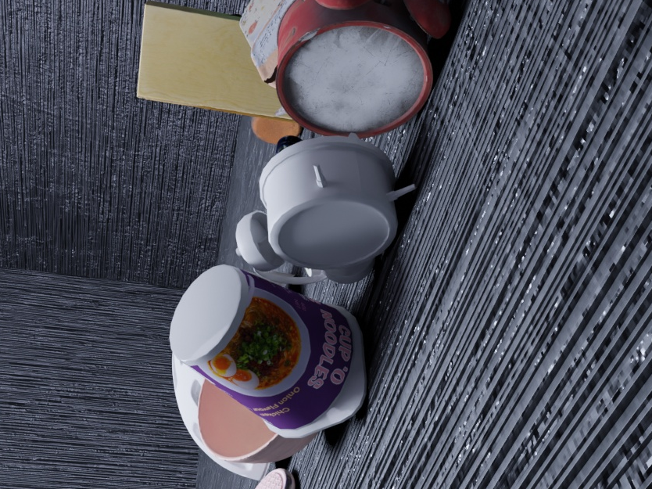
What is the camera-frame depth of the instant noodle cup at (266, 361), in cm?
58.0
